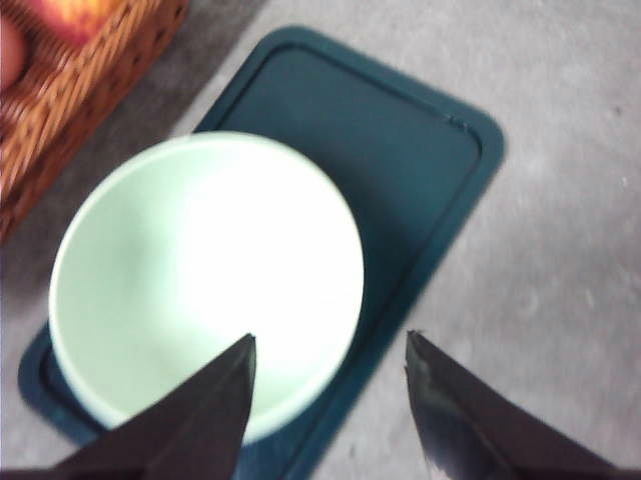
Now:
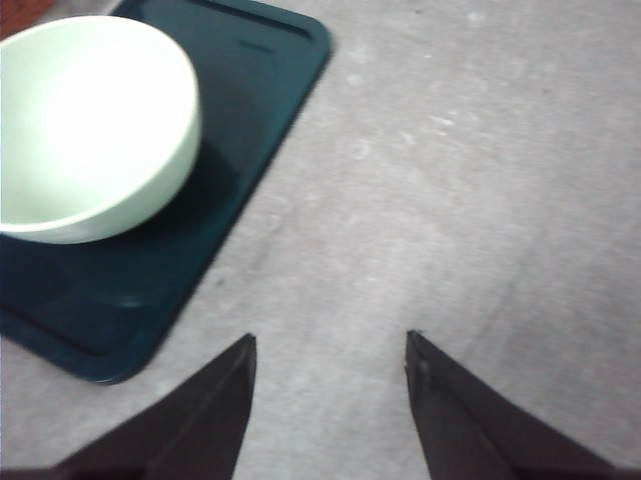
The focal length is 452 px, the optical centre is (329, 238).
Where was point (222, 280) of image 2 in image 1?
[355, 451]
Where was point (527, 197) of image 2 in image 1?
out of view
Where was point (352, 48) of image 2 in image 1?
[527, 156]
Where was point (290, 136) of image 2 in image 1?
[443, 271]
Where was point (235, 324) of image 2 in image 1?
out of view
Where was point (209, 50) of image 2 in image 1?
[354, 139]
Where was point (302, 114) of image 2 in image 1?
[459, 242]
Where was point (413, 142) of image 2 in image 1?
[595, 303]
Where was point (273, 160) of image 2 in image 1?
[421, 301]
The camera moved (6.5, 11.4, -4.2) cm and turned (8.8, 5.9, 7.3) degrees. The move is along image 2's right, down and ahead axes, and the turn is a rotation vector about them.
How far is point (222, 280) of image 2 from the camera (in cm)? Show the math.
In image 1: (355, 451)
Lens distortion: small
With the camera's turn undone = (355, 451) rotated by (-8.8, -5.9, -7.3) degrees = (343, 539)
Parallax in y = 539 - 280 = 259 px
Pixels from centre = 539 - 238 = 301 px
Depth = (focal length · move down - pixels from centre · move ahead) / parallax = (452 · 11.4 - 301 · (-4.2)) / 259 = (5152.8 - (-1264.2)) / 259 = 6417 / 259 = 24.8 cm
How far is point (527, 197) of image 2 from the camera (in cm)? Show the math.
In image 1: out of view, so can't triangulate
Estimated depth ≈ 26.2 cm
